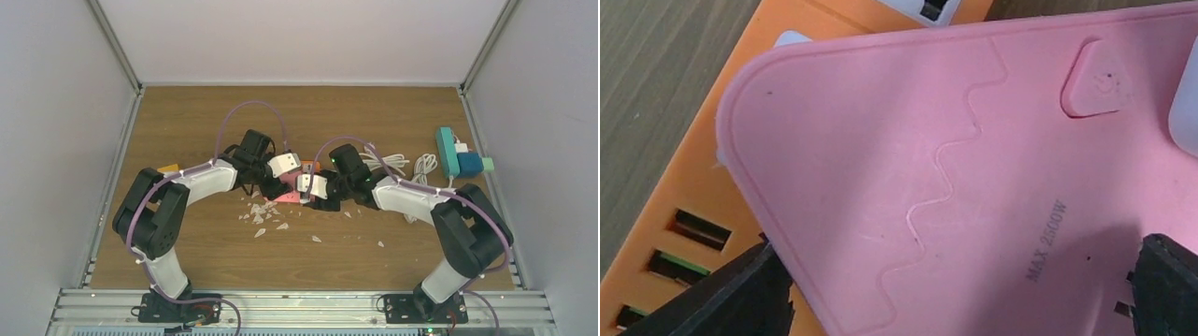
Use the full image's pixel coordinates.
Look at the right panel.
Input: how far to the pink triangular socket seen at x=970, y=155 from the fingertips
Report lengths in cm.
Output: About 2.5 cm.
